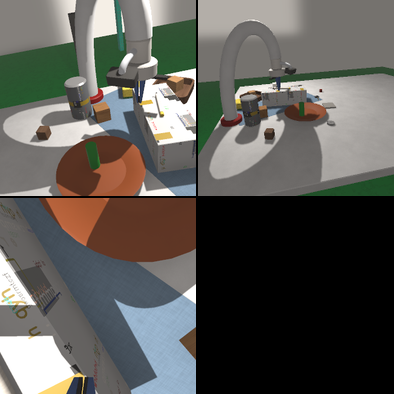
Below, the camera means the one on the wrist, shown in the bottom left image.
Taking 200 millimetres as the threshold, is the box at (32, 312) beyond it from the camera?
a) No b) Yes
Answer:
a
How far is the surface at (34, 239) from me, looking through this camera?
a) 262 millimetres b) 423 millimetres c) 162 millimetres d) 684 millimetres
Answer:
c
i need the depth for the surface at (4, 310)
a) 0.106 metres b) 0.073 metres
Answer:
a
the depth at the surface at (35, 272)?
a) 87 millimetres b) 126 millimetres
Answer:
b
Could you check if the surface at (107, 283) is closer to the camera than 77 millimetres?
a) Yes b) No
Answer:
b
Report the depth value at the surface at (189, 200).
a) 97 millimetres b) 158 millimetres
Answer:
b
